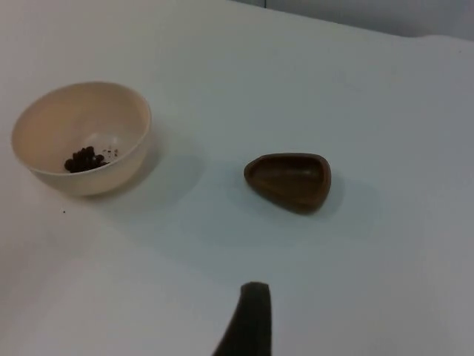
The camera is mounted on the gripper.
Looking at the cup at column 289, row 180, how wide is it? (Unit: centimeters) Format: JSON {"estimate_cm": 8.8}
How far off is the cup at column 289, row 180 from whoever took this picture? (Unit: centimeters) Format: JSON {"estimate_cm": 49.8}
